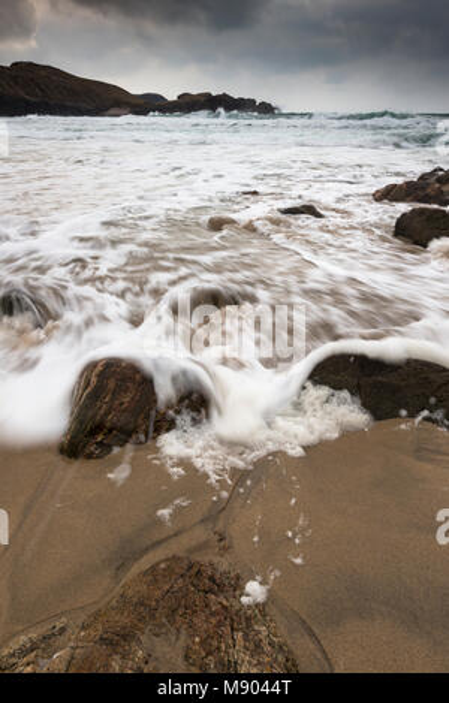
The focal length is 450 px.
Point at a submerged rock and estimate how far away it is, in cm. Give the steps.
Position in the image: (123, 409)
Edge pixels: (69, 421), (204, 394)
Apparent size = √((204 - 69)² + (421 - 394)²) = 138 px
Actual size ≈ 65.4 cm
Distance from the camera = focal length × actual size / apparent size = 450 × 65.4 / 138 = 213.3 cm
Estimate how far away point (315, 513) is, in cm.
189.3
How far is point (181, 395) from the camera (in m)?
2.23
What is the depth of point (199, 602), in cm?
157.0
